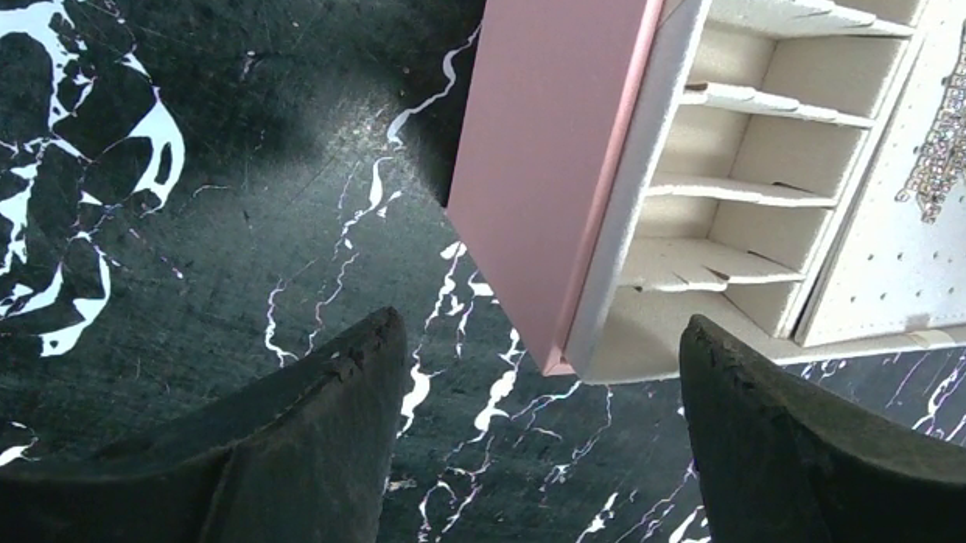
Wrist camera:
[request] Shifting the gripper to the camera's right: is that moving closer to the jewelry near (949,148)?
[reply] Yes.
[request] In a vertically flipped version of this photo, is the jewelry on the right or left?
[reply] Right.
